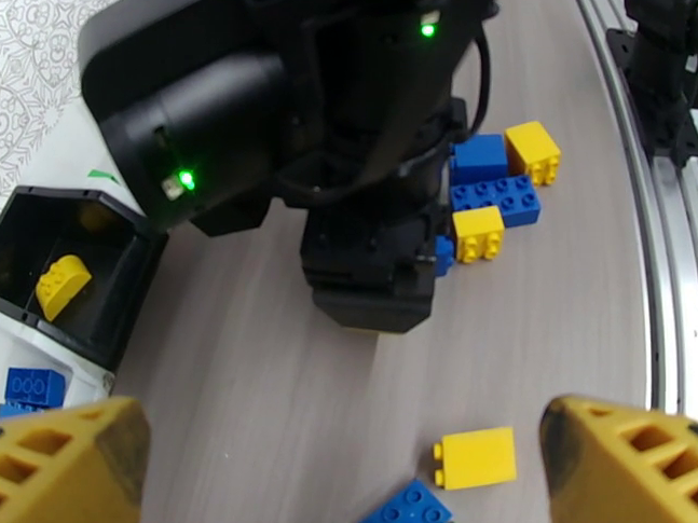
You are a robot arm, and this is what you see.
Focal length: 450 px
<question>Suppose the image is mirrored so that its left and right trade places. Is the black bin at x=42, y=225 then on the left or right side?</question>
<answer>right</answer>
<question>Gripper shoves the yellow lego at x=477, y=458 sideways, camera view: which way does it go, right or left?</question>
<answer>right</answer>
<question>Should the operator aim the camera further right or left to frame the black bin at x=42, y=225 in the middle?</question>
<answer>left</answer>
